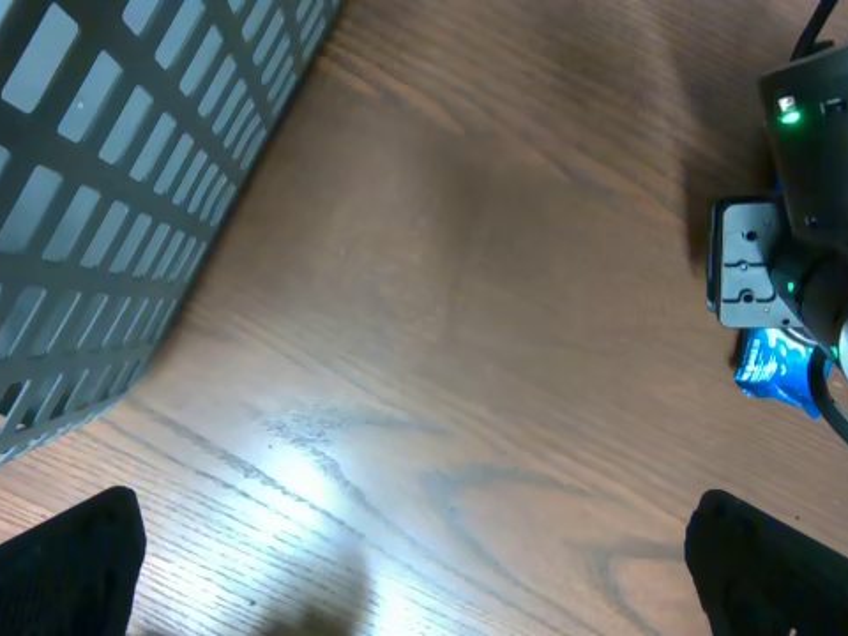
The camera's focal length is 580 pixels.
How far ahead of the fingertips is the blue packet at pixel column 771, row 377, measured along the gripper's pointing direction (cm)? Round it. 23 centimetres
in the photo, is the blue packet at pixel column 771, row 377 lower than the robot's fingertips no
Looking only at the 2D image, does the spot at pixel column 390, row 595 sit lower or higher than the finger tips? lower
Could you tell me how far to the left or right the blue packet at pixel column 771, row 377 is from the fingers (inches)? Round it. 9 inches right
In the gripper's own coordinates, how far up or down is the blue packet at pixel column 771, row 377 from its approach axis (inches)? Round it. 4 inches down
